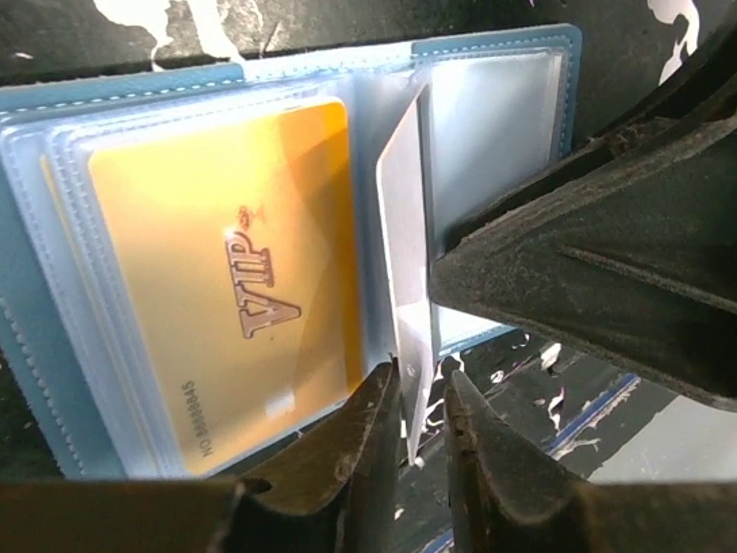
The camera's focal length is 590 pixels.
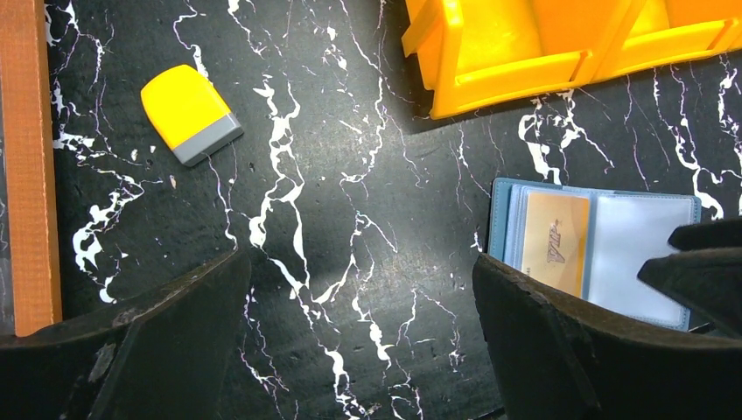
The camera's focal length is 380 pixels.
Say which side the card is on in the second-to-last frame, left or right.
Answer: left
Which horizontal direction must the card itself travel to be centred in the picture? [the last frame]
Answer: left
